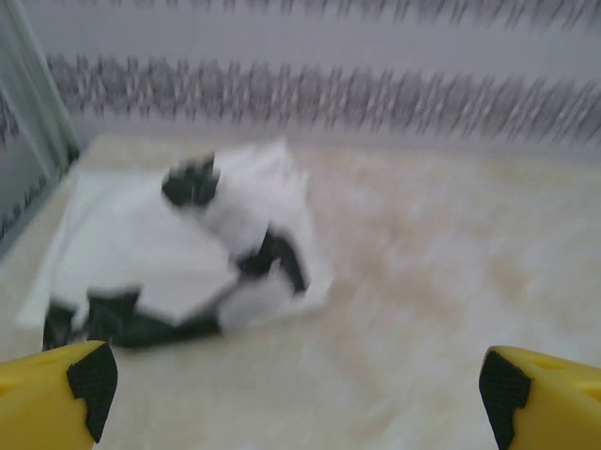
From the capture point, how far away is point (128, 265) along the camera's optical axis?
317 millimetres

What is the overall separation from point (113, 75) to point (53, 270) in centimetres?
25.1

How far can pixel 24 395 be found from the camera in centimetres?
6.6

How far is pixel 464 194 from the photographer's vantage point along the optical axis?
17.44 inches

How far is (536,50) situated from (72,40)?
0.518 meters

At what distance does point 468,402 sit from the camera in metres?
0.272

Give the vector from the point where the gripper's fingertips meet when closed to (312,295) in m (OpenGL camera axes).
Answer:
(0.014, -0.021, -0.206)

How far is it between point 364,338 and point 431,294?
8.2cm

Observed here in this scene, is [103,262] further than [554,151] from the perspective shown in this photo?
No

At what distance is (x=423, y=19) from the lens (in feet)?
1.268

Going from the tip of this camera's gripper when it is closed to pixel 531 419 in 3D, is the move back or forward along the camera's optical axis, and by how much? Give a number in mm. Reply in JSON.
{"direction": "back", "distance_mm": 18}

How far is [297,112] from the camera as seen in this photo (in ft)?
1.532

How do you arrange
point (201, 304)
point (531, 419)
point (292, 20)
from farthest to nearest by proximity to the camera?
1. point (292, 20)
2. point (201, 304)
3. point (531, 419)

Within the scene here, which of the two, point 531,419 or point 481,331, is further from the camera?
point 481,331

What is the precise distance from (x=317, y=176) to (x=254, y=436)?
11.64 inches

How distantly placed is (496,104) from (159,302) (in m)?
0.442

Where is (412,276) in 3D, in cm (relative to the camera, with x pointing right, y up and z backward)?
(11.3, -4.6, -35.3)

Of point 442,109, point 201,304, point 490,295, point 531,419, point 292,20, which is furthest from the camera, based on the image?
point 442,109

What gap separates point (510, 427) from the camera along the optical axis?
0.083m

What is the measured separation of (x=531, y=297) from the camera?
13.41 inches

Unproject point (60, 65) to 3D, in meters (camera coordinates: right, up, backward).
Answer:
(-0.276, 0.193, -0.432)

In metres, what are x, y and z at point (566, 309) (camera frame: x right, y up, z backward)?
(0.248, -0.075, -0.333)

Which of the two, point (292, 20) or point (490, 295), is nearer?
point (490, 295)

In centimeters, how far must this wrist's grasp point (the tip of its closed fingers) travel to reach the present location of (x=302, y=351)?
21.2

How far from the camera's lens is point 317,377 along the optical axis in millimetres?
281

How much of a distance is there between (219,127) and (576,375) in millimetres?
469

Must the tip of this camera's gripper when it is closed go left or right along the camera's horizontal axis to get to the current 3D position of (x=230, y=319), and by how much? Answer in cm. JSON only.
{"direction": "left", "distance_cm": 5.1}
